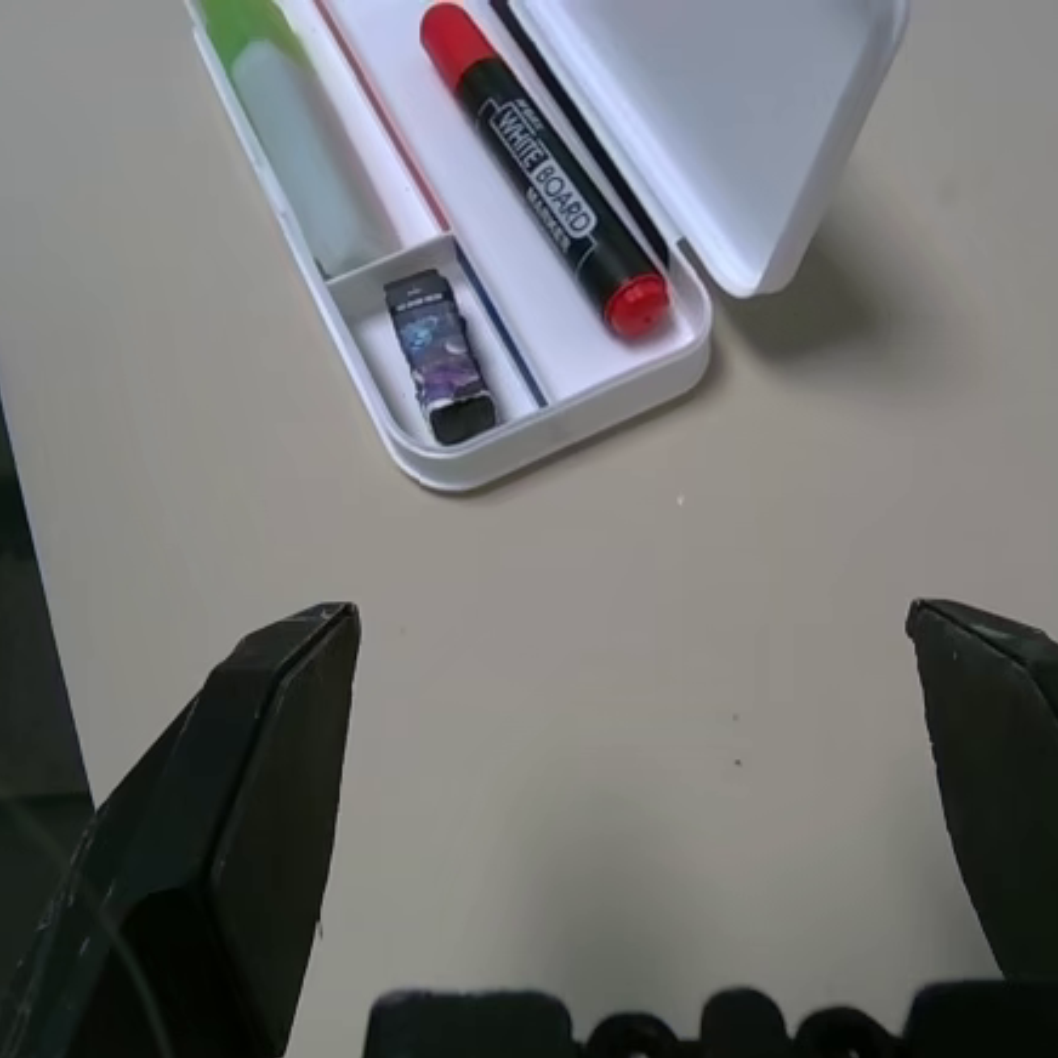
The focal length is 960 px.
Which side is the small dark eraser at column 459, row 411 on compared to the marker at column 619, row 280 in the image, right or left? left
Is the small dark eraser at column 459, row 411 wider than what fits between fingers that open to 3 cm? no
